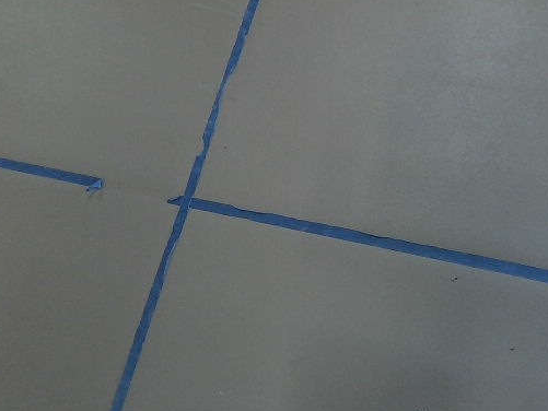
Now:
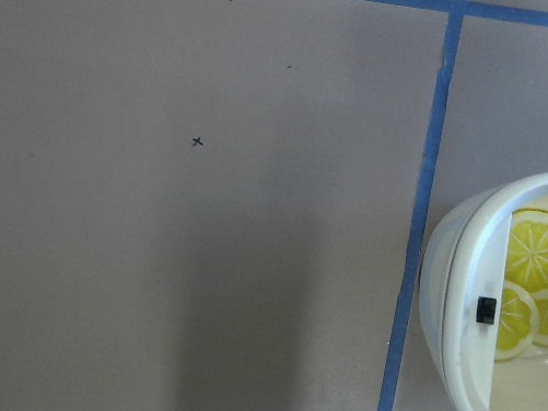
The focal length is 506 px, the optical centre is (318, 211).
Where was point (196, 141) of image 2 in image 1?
out of view
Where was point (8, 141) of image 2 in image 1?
[234, 397]
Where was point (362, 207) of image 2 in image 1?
out of view
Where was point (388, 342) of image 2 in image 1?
out of view
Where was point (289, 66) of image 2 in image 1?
[512, 348]
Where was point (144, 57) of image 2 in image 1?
[369, 327]
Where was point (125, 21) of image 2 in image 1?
[352, 292]
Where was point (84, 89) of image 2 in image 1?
[311, 353]
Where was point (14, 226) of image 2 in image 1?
out of view
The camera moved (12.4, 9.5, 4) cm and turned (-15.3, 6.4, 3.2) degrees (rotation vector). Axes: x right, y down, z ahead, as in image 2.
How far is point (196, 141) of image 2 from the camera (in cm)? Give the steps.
Same point in image 1: out of view, so can't triangulate
Depth by eye ≈ 36.7 cm
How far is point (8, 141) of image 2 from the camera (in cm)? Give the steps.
Same point in image 1: (234, 397)
Lens distortion: small
With the camera's turn undone = (234, 397) rotated by (15.3, -6.4, -3.2) degrees = (188, 262)
Disparity in x = 188 − 8 = 180 px
Pixels from centre = 188 − 318 = -130 px
Depth = (focal length × move right − pixels from centre × move ahead) / disparity = (506 × 12.4 − (-130) × 4) / 180 = (6274.4 − (-520)) / 180 = 6794.4 / 180 = 37.7 cm
